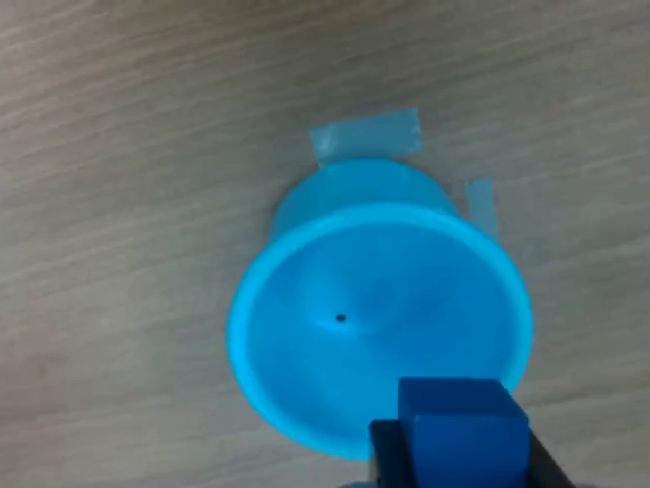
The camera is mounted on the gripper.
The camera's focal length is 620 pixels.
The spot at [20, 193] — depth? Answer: 26.1 centimeters
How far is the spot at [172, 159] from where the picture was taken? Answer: 25.5 centimeters
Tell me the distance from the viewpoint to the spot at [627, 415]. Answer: 31.3 centimeters
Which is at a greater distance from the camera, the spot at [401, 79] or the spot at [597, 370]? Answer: The spot at [597, 370]
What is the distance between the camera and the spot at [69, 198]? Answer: 26.2 centimeters
